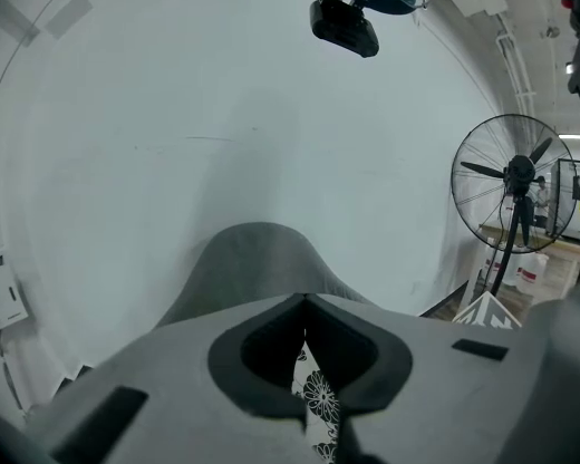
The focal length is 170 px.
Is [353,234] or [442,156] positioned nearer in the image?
[353,234]

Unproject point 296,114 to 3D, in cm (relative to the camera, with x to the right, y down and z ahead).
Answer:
(1.4, -35.4, 43.5)

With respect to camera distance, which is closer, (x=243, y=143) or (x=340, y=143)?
(x=243, y=143)

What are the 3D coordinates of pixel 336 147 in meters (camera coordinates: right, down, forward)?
(0.151, -0.276, 0.496)

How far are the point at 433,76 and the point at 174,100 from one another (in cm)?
132.2

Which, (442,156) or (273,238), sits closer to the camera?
(273,238)

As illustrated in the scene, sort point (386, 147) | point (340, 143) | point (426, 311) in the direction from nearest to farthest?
point (340, 143), point (386, 147), point (426, 311)

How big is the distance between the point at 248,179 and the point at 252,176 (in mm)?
14

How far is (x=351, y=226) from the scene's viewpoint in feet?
1.916

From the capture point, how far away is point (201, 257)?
0.368m

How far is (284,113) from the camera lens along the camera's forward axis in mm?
425

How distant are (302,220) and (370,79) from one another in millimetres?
629

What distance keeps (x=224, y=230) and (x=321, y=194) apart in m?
0.310

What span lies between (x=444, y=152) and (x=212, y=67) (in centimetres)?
118.4

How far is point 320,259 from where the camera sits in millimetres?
459

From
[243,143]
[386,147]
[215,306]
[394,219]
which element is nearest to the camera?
[215,306]

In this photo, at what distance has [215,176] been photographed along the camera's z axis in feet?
1.381

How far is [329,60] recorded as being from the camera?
0.404 meters

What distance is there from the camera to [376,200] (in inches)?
23.29

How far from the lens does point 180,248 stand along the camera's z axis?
0.434m

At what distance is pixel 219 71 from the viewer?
338mm

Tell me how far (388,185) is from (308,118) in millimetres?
412

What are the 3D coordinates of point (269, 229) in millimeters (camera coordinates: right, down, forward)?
(-55, -7, 448)
